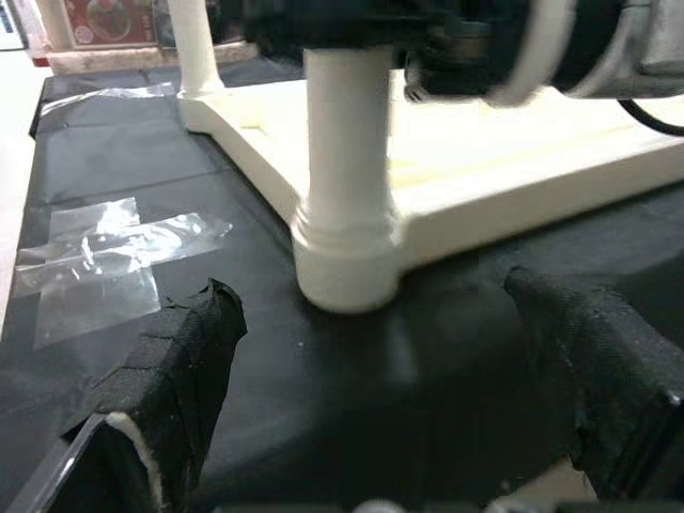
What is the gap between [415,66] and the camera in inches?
6.18

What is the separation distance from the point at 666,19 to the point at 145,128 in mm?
447

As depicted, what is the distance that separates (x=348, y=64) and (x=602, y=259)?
18.8cm

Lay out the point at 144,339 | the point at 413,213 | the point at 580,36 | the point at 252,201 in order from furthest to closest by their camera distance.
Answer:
the point at 252,201 → the point at 413,213 → the point at 580,36 → the point at 144,339

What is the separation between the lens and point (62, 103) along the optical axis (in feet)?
1.794

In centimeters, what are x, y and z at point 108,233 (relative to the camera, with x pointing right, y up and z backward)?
(-14.9, 1.6, -27.4)

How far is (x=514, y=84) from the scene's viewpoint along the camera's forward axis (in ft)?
0.506

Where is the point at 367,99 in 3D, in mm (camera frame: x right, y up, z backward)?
(8, 58, -158)

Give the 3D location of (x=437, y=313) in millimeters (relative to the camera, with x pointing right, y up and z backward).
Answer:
(45, -27, -210)

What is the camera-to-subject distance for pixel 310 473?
0.494ft

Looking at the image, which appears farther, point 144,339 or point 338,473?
point 338,473

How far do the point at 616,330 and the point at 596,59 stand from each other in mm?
127

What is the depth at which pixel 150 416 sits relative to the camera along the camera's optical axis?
6.3cm

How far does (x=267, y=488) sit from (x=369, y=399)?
4.9 centimetres

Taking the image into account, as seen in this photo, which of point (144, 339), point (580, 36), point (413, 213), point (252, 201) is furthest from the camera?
point (252, 201)

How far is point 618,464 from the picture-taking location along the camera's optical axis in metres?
0.066

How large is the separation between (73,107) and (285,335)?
1.667 feet

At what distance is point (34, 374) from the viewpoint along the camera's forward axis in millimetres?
181

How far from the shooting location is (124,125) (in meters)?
0.467

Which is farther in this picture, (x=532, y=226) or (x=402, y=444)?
(x=532, y=226)

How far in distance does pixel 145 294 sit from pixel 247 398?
0.092 m

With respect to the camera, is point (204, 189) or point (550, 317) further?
point (204, 189)

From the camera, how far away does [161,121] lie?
477 millimetres
